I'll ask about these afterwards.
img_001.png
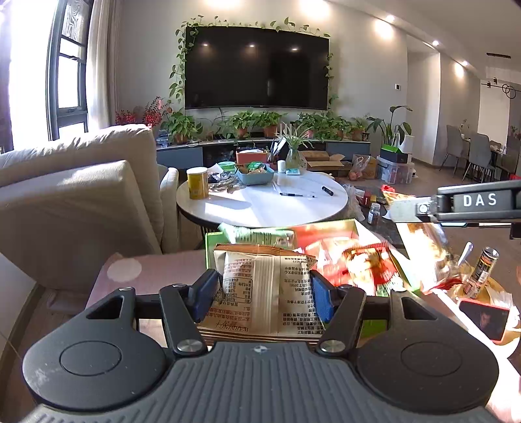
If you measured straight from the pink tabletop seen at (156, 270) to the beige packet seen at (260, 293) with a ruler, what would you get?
0.329 m
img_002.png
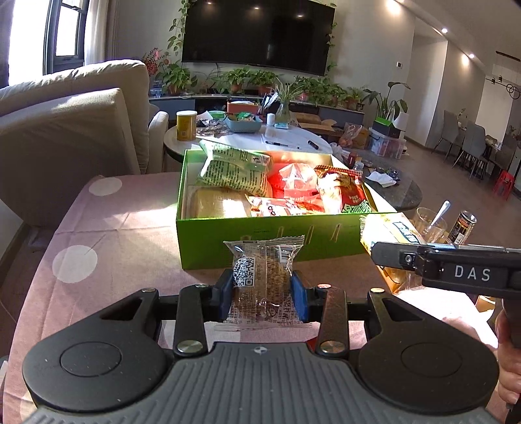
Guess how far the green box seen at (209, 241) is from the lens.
0.249 m
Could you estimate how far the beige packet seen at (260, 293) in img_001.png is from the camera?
0.132 m
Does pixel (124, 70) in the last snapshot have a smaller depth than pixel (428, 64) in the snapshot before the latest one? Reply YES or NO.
YES
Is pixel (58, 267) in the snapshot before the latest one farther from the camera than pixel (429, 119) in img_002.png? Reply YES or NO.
NO
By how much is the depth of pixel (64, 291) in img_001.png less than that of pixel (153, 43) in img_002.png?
1.106 m
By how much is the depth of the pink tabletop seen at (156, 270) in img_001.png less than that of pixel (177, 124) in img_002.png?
0.501 m
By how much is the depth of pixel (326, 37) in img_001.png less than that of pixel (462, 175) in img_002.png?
0.750 m
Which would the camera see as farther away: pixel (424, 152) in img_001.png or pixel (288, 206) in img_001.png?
Pixel (424, 152) in img_001.png
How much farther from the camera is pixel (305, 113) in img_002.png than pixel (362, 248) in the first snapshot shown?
2.150 m
